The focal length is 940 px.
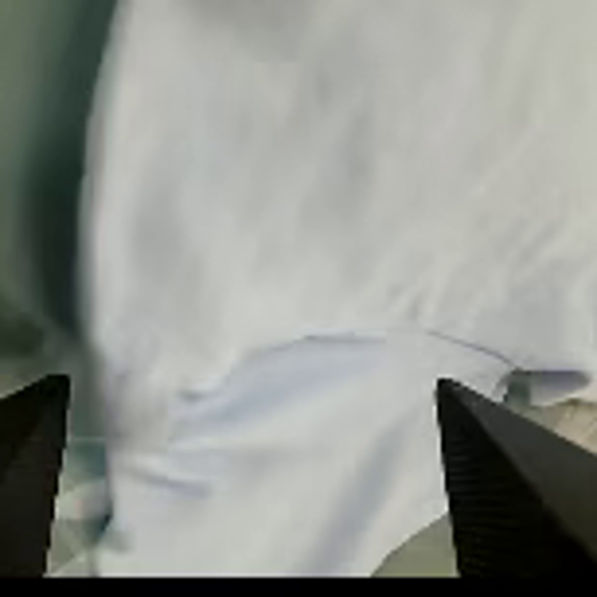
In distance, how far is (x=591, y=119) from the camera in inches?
11.41

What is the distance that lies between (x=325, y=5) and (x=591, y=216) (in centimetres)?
18.5

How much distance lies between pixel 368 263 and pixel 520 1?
74 mm

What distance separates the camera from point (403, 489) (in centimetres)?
34.5

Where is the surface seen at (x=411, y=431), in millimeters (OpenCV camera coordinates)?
(38, 45, 320)

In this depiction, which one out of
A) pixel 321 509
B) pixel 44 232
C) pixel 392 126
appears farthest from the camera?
pixel 321 509

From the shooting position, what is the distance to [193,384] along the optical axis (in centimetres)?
21.1

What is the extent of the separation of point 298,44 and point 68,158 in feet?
0.168

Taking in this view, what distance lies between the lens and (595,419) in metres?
0.499

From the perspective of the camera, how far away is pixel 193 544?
26.1 cm

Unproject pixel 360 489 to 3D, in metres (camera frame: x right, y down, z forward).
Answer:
(0.021, 0.064, 0.319)

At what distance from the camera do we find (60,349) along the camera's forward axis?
18.2 cm

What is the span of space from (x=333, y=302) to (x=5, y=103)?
11.8 centimetres

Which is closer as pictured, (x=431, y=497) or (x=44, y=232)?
(x=44, y=232)

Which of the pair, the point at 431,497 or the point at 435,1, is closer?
the point at 435,1

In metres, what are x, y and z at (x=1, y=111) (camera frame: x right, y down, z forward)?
(-0.046, -0.029, 0.143)

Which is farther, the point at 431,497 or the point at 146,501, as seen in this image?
the point at 431,497

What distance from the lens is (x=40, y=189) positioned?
0.157 m

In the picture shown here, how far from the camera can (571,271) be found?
346mm

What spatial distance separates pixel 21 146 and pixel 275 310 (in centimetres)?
8.8

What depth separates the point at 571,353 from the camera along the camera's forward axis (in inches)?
15.21

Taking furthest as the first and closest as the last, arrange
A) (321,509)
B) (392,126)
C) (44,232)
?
(321,509) → (392,126) → (44,232)

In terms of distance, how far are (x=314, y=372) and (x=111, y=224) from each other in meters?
0.099
